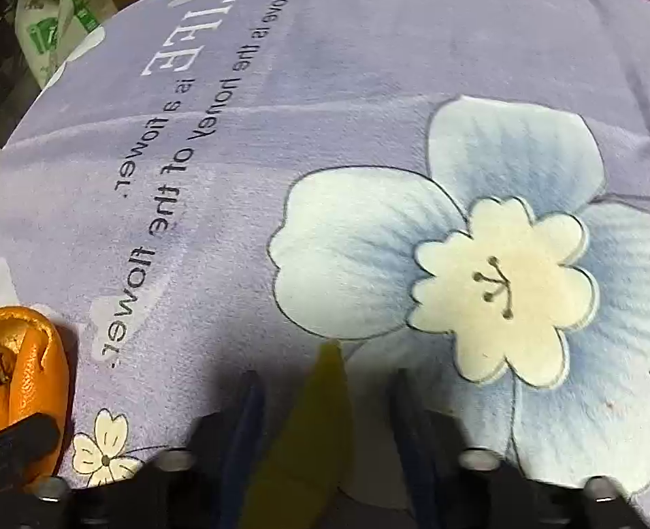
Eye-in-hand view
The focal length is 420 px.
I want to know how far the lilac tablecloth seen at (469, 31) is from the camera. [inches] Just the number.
7.4
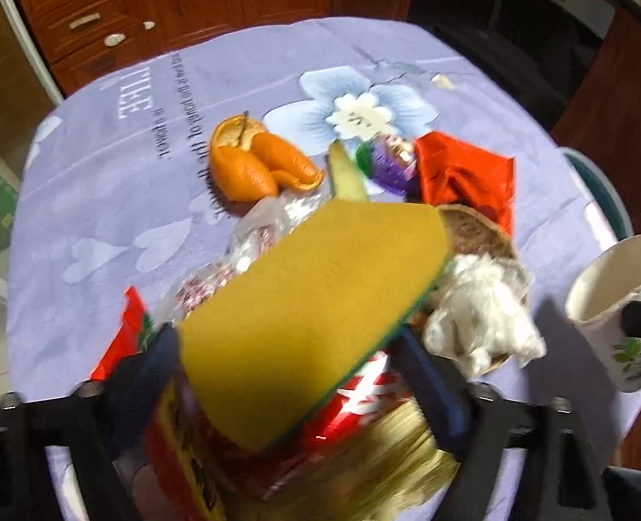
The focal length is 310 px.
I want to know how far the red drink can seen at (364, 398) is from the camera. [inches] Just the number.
4.6
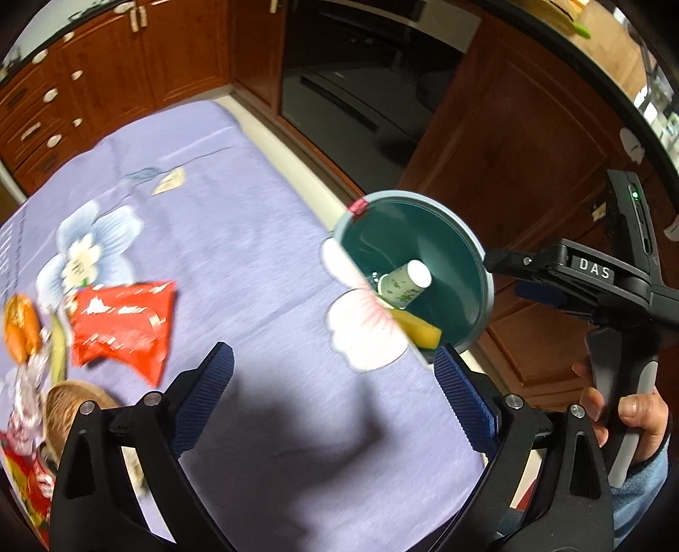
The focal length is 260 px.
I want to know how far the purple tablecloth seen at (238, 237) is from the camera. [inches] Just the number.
8.6
